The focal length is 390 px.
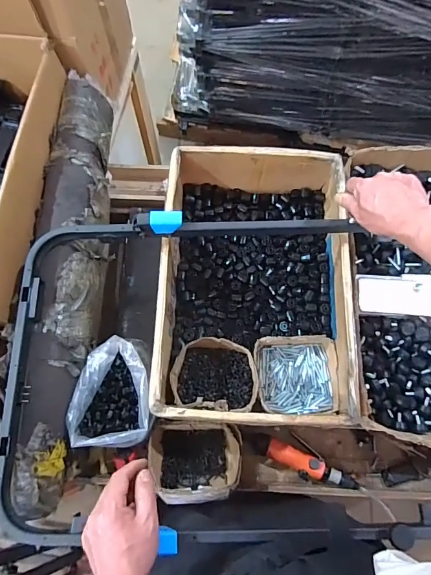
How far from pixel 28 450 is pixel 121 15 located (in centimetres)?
105.7

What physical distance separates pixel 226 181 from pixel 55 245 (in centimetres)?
40.6

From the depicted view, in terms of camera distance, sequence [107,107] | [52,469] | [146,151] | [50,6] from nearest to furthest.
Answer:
[52,469]
[50,6]
[107,107]
[146,151]

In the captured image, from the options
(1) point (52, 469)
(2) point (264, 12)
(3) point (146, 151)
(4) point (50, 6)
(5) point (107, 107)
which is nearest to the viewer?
(1) point (52, 469)

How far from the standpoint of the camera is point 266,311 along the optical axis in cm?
83.9

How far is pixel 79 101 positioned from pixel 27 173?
0.210m

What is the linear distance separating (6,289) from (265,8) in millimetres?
1126

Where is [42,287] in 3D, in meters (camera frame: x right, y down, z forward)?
(-0.303, -0.001, 0.688)

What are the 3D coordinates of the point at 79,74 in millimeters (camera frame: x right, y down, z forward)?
(-298, -466, 864)

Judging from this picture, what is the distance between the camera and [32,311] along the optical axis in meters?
0.654

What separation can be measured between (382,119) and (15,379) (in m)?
1.662

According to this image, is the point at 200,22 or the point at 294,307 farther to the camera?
the point at 200,22

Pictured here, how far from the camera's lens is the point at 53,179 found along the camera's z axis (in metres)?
0.766

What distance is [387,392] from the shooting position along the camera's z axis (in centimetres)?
75.2

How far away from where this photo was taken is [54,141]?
2.622 feet

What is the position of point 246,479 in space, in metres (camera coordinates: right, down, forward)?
(0.063, 0.391, 0.802)

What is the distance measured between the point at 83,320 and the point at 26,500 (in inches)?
11.38

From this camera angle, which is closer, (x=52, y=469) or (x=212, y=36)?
(x=52, y=469)

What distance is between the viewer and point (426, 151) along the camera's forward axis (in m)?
0.859

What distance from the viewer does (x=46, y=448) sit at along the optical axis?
2.059 ft

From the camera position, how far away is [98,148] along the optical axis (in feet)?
2.667

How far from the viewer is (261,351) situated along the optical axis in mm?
800

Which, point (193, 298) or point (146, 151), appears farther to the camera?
point (146, 151)
